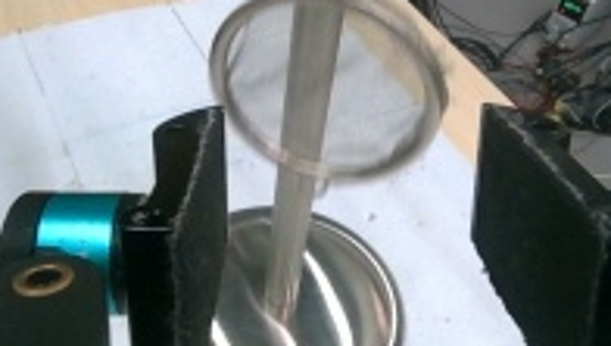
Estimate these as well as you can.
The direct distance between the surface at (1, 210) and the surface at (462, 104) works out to 34.4 cm.
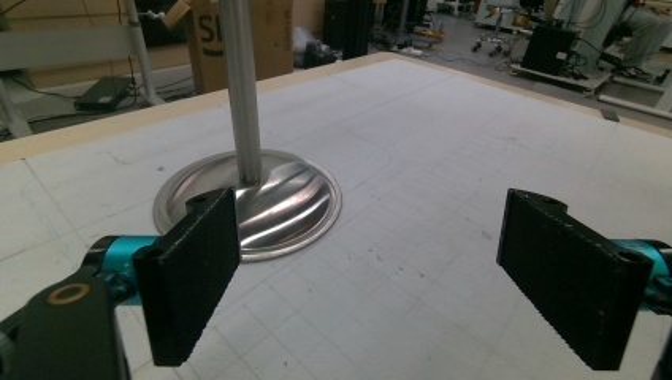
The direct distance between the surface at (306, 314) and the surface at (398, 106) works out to 38.6 cm.
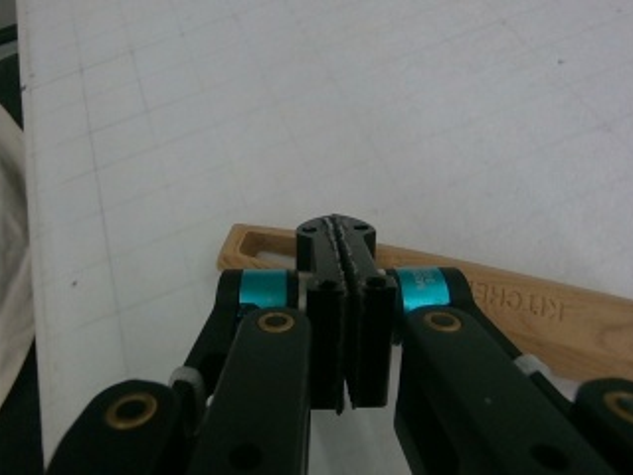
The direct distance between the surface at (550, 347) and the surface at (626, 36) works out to 13.2 cm.
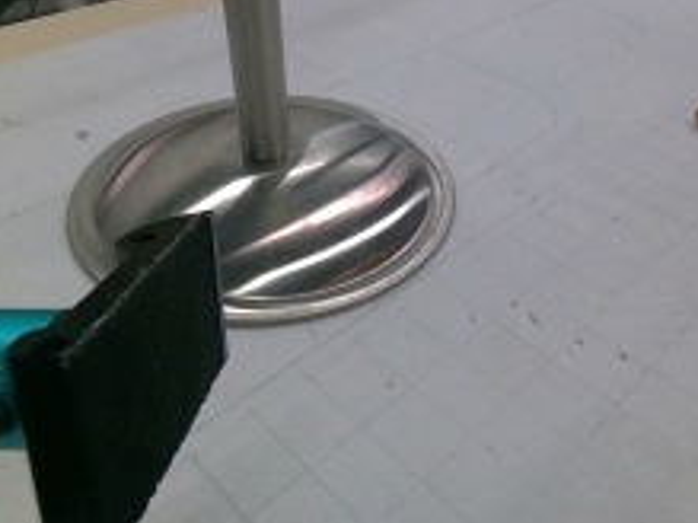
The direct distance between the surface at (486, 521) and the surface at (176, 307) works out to 12.2 cm.
